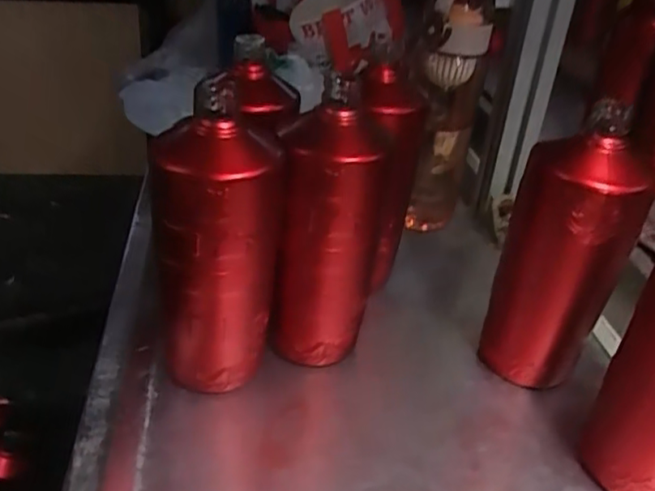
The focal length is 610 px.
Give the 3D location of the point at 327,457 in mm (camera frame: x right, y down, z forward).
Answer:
(0, 140, 407)

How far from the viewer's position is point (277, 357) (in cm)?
46.6

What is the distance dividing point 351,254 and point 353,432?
4.86 inches

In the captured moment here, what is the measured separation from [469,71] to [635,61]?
1.057ft

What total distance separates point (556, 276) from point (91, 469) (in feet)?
1.123

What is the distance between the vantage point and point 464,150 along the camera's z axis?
71.5cm

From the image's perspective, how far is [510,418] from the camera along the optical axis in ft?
1.500

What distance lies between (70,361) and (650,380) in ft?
4.213

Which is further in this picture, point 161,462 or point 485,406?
point 485,406

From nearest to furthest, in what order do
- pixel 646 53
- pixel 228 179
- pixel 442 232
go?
pixel 228 179 → pixel 442 232 → pixel 646 53

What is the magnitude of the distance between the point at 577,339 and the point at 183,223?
1.032ft

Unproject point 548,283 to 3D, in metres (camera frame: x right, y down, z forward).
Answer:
(0.163, 0.028, 0.462)

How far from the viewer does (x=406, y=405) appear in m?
0.453

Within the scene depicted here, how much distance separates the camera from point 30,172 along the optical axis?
1.630 metres

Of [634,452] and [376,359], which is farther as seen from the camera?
[376,359]

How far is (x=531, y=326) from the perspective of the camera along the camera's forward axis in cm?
48.2

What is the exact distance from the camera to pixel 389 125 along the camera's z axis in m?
0.506

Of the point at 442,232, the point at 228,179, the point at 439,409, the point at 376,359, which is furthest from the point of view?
the point at 442,232

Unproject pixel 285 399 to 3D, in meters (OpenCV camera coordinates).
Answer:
(-0.031, 0.113, 0.448)

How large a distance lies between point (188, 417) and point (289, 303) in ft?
0.350

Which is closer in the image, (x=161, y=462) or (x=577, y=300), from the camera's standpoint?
(x=161, y=462)

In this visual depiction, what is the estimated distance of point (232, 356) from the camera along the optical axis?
427 mm

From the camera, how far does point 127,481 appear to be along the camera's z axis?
1.214 feet
